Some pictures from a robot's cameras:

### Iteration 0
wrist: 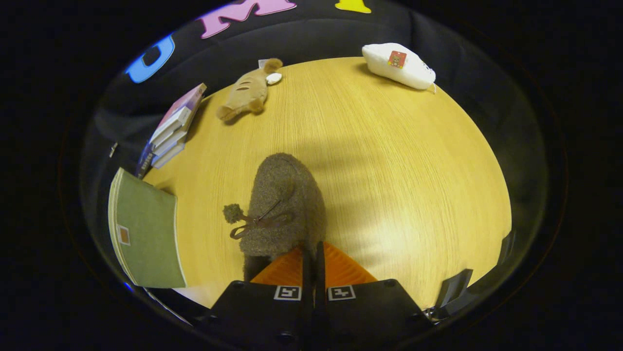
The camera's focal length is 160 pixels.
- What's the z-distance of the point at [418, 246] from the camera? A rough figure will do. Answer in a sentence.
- The distance from the camera to the point at [418, 246] comes out to 16 cm.
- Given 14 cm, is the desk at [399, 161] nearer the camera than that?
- no

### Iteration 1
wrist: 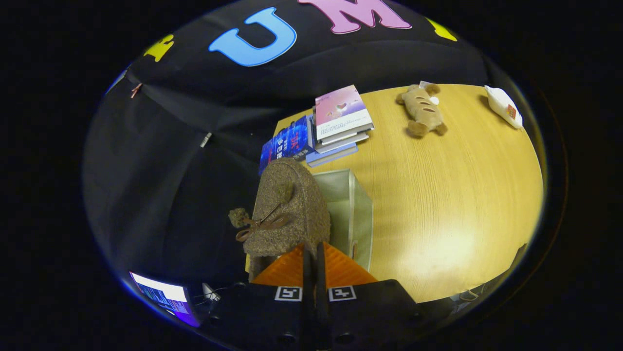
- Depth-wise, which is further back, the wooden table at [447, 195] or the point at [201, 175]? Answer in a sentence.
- In terms of distance to the camera, between the wooden table at [447, 195] and the point at [201, 175] the larger belongs to the point at [201, 175].

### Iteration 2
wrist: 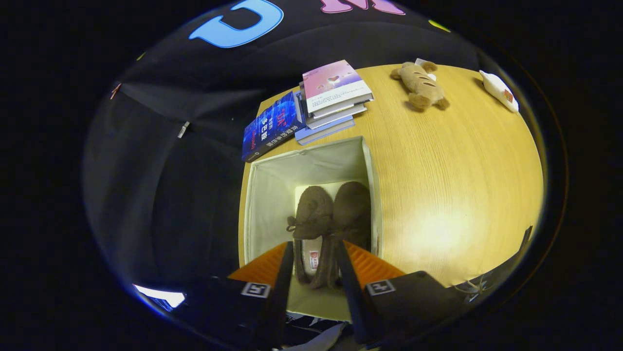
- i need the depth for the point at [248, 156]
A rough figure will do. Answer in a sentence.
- In camera coordinates, the point at [248, 156] has a depth of 50 cm.
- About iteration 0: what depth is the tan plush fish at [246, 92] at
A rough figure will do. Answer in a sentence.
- The tan plush fish at [246, 92] has a depth from the camera of 28 cm.
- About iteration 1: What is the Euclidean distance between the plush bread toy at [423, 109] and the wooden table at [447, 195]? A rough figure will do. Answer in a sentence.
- As the crow flies, the plush bread toy at [423, 109] to the wooden table at [447, 195] is 26 cm.
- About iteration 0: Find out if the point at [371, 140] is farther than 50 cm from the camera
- no
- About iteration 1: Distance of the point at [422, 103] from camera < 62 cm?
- yes
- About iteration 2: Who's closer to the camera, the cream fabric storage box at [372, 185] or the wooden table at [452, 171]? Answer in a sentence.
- Comparing how far the cream fabric storage box at [372, 185] and the wooden table at [452, 171] are from the camera, the nearer is the cream fabric storage box.
